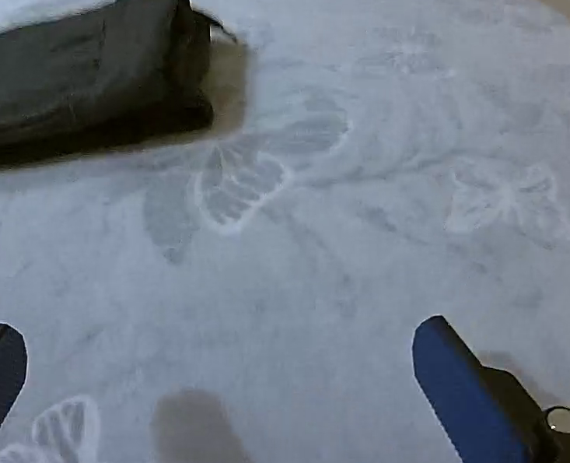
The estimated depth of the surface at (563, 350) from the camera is 15.0 centimetres.
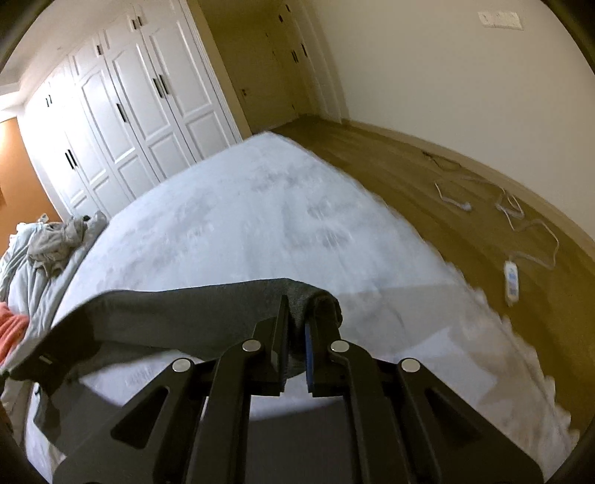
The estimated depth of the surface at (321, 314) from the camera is 10.6 centimetres.
